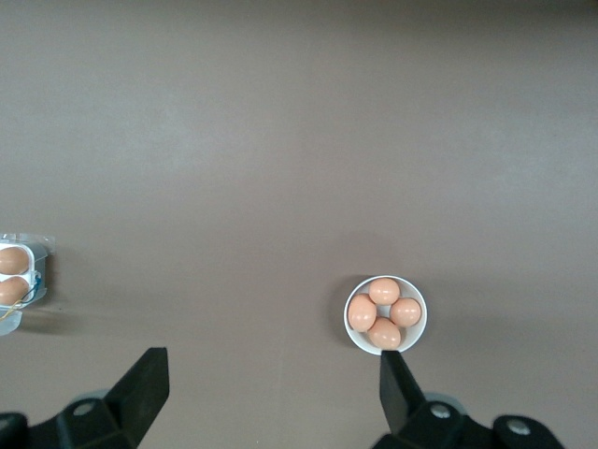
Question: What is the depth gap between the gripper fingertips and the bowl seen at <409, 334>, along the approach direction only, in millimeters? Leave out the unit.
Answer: 349

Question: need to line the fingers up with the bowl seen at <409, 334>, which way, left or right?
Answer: right

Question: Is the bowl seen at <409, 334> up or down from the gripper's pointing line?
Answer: down

